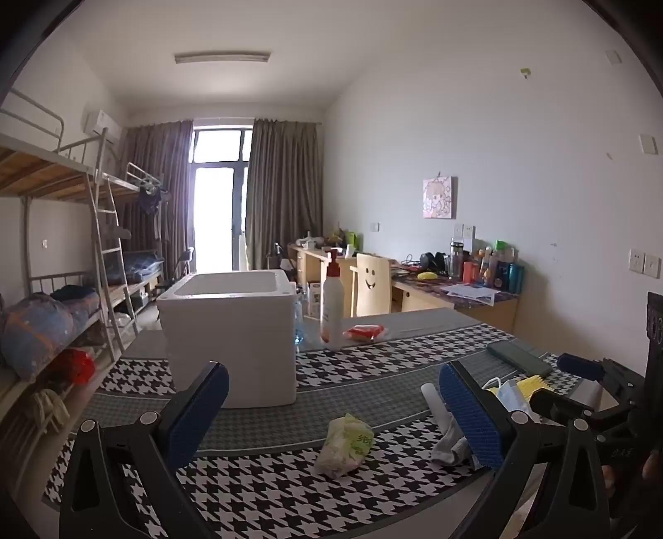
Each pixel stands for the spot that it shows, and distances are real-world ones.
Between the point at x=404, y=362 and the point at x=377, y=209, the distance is 7 feet.
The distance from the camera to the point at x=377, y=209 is 8 feet.
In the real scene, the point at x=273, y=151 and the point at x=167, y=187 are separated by 6 feet, point to point.
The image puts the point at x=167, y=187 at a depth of 10 feet.
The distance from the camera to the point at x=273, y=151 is 11 feet.
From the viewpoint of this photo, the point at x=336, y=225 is 11 feet away.
